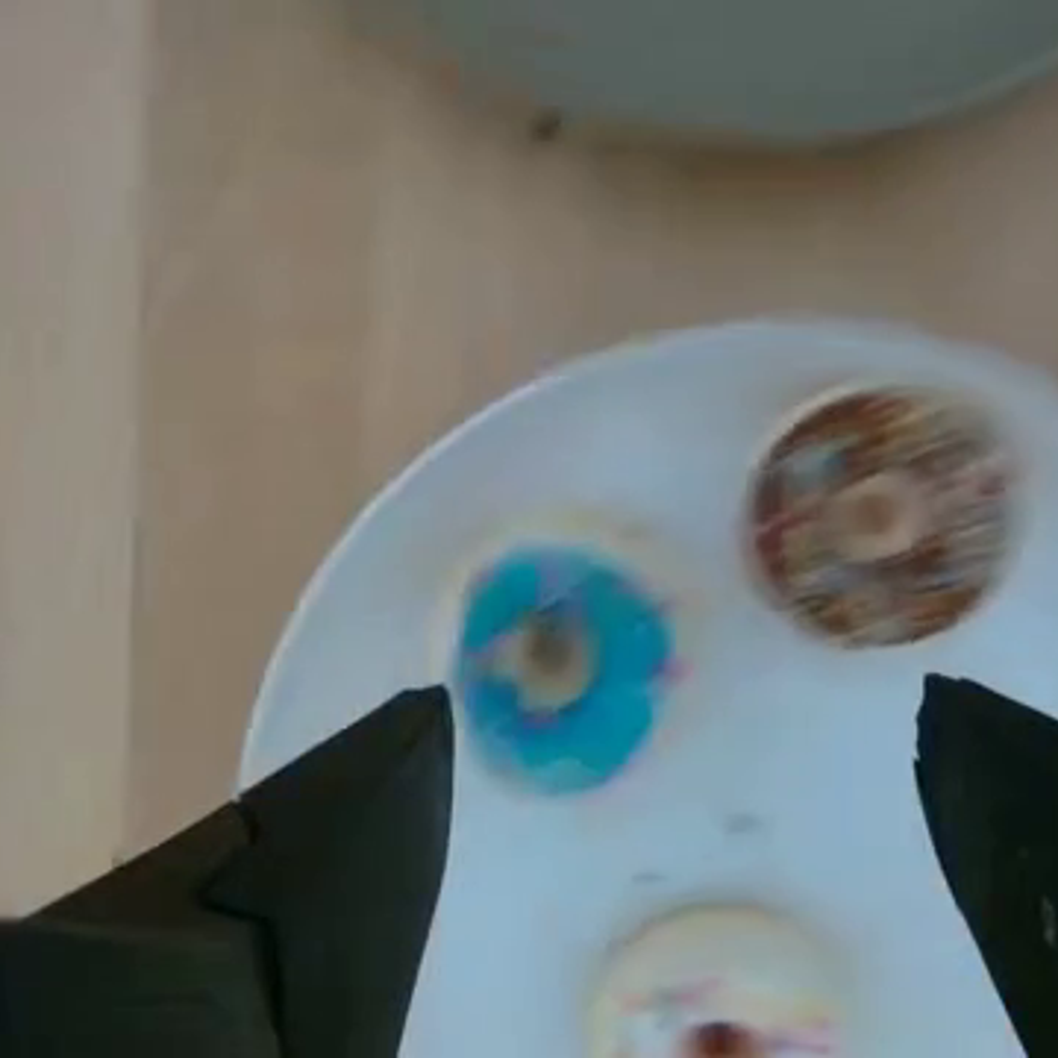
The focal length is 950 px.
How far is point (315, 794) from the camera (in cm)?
7.6
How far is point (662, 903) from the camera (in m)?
0.189
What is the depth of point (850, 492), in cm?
17.6
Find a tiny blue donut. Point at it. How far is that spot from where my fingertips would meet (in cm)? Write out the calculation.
Where the fingertips would meet: pixel (677, 703), depth ≈ 11.0 cm
Tiny blue donut: pixel (565, 665), depth ≈ 17.7 cm
Ahead = object depth - fingertip depth = 17.7 - 11.0 = 6.7 cm
Right of the fingertips ≈ -1.4 cm
Down from the fingertips ≈ 0.5 cm
Straight-line distance = √(ahead² + right² + down²) = √(6.7² + (-1.4)² + 0.5²) = 6.9 cm
